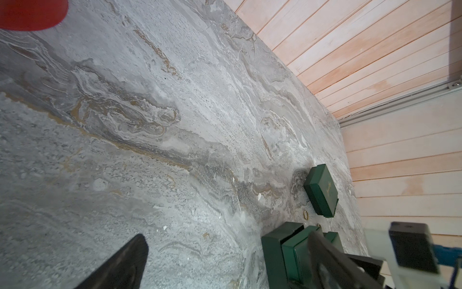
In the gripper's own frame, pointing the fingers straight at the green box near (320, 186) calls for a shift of 20.2 cm to the right and 13.9 cm down.
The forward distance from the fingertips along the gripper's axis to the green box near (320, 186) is 21.5 cm.
